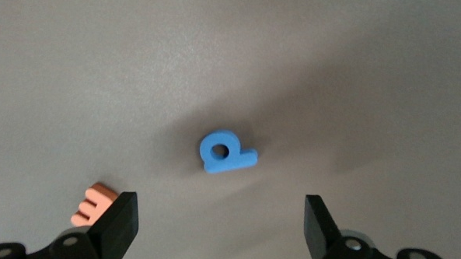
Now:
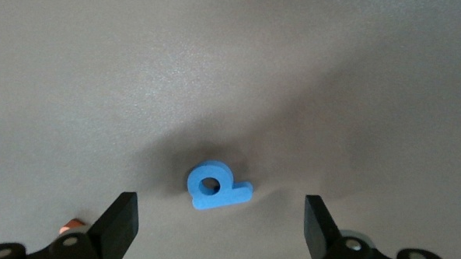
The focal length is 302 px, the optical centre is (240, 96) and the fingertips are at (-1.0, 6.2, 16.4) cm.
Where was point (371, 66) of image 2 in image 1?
[364, 45]
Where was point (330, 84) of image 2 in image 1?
[328, 61]
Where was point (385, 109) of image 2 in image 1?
[382, 86]
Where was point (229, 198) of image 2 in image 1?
[237, 163]
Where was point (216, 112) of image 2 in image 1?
[226, 86]
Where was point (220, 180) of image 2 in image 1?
[229, 146]
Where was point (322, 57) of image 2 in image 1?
[320, 37]
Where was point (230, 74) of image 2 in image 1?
[239, 52]
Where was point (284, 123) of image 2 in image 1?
[287, 96]
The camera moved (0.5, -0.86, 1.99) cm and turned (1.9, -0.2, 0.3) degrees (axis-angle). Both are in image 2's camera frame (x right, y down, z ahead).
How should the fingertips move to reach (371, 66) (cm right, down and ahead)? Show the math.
Same point in image 1: (364, 45)
Lens distortion: small
Without the rotation = (364, 45) rotated by (-1.9, 0.2, -0.3) degrees = (364, 55)
Disparity in y = 55 − 66 = -11 px
Pixels from centre = 55 − 96 = -41 px
Depth = (focal length × move down − pixels from centre × move ahead) / disparity = (302 × (-0.86) − (-41) × 1.99) / (-11) = (-259.72 − (-81.59)) / (-11) = -178.13 / (-11) = 16.2 cm
Right of the camera = (x − centre x) × depth / focal length = (371 − 240) × 16.2 / 302 = 7.0 cm
Down from the camera = (y − centre y) × depth / focal length = (66 − 96) × 16.2 / 302 = -1.6 cm
From the fingertips = (right, down, depth) − fingertips = (7.0, -1.6, 16.2) − (-1.0, 6.2, 16.4) = (8.0, -7.8, -0.2) cm
Between the fingers? no
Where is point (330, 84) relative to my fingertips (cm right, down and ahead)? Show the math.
Same point in image 1: (328, 61)
Lens distortion: small
Without the rotation = (328, 61) rotated by (-1.9, 0.2, -0.3) degrees = (329, 71)
Disparity in y = 71 − 84 = -13 px
Pixels from centre = 71 − 96 = -25 px
Depth = (focal length × move down − pixels from centre × move ahead) / disparity = (302 × (-0.86) − (-25) × 1.99) / (-13) = (-259.72 − (-49.75)) / (-13) = -209.97 / (-13) = 16.2 cm
Right of the camera = (x − centre x) × depth / focal length = (330 − 240) × 16.2 / 302 = 4.8 cm
Down from the camera = (y − centre y) × depth / focal length = (84 − 96) × 16.2 / 302 = -0.6 cm
From the fingertips = (right, down, depth) − fingertips = (4.8, -0.6, 16.2) − (-1.0, 6.2, 16.4) = (5.8, -6.8, -0.2) cm
Between the fingers? no
